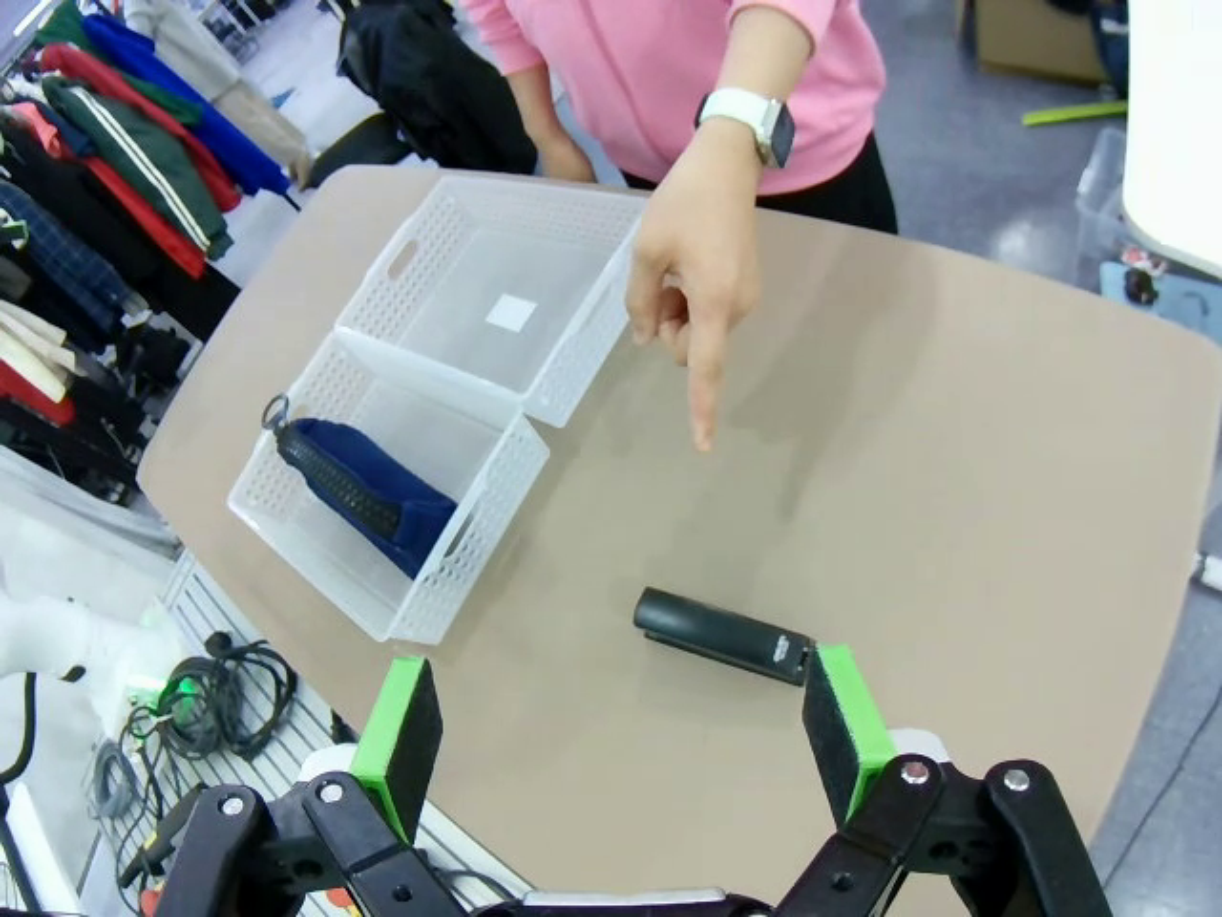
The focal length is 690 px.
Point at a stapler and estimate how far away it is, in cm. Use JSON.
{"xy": [724, 637], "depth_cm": 42.5}
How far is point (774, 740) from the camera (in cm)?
42.5
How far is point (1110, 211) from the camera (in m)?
1.318
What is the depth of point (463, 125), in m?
1.901
